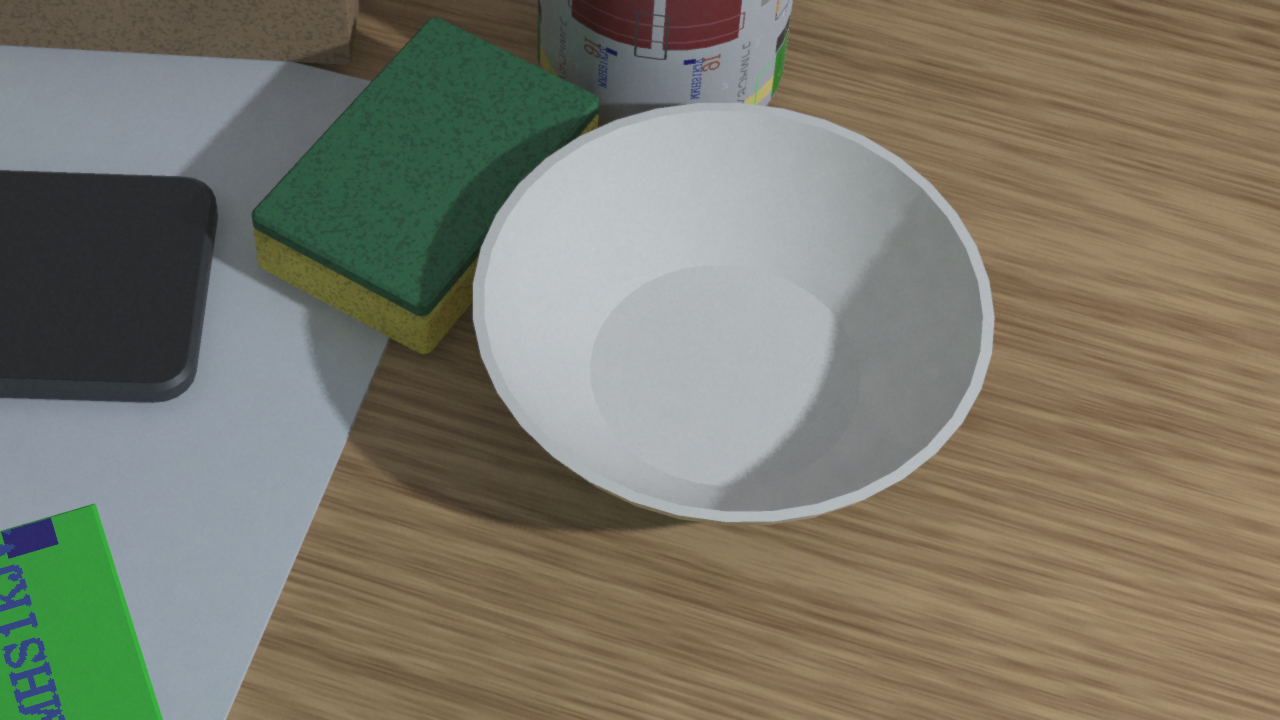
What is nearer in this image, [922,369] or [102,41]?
[922,369]

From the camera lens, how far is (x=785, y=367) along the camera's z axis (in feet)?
2.287

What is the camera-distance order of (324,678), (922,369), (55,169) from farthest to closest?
(55,169)
(922,369)
(324,678)

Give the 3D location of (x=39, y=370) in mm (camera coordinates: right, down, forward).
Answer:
(-160, 3, 679)

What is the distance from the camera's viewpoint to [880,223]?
70.3 cm

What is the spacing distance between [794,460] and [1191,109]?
0.593ft

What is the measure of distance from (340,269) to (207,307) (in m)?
0.044

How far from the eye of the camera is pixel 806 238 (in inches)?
28.08

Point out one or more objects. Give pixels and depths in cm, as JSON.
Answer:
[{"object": "sponge", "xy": [416, 182], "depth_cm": 70.1}]

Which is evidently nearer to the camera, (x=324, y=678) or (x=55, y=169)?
(x=324, y=678)

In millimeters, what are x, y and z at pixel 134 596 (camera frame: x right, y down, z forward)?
(-129, 60, 650)

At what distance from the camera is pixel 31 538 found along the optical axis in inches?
17.75

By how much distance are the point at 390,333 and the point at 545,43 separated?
10.3cm

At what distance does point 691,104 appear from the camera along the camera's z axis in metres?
0.707

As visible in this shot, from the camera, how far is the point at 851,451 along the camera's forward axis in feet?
2.220

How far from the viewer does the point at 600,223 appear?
706mm

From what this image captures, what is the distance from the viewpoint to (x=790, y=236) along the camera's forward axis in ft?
2.344

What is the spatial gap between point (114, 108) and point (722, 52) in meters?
0.179
